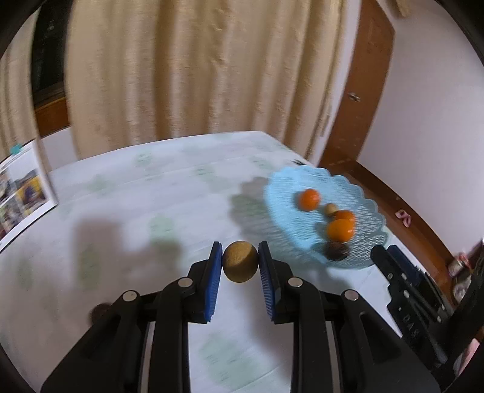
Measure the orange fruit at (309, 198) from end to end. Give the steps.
True size: about 3.7 cm
Edge pixels: (309, 188), (309, 210)
Apparent size = 210 - 188 = 22 px
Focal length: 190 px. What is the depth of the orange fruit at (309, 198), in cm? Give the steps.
Distance from the camera = focal length * true size / apparent size = 190 * 3.7 / 22 = 32.0 cm
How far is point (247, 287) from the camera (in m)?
0.201
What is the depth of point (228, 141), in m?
0.477
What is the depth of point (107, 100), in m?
0.411
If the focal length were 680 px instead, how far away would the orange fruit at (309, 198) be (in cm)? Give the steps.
Distance from the camera = focal length * true size / apparent size = 680 * 3.7 / 22 = 114.4 cm
